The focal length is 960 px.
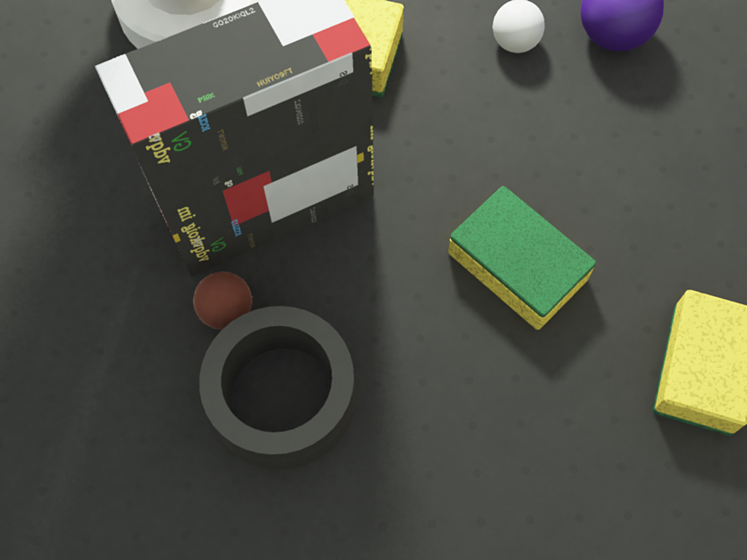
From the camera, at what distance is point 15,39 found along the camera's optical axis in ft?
2.72

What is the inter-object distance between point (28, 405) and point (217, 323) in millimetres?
151

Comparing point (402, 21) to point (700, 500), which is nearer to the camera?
point (700, 500)

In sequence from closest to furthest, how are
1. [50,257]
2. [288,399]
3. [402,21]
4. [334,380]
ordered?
[334,380], [288,399], [50,257], [402,21]

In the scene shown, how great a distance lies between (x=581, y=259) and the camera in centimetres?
70.9

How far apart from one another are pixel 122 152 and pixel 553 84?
0.36 meters

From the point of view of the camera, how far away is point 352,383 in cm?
65.5

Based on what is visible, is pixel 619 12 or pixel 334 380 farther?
pixel 619 12

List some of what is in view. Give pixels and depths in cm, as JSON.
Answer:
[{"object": "ball", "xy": [222, 299], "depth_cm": 68.7}]

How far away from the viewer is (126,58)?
1.921 ft

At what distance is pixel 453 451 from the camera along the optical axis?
26.95 inches

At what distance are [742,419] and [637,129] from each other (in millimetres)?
258

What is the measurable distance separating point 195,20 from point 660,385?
46.8 centimetres

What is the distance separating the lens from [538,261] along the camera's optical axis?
0.71 m

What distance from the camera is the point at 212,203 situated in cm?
66.0

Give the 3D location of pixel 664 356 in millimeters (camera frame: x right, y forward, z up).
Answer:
(214, 710, -57)

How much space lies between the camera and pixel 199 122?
1.880ft

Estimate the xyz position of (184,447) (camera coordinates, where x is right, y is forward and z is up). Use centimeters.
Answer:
(-13.5, 68.7, -12.0)
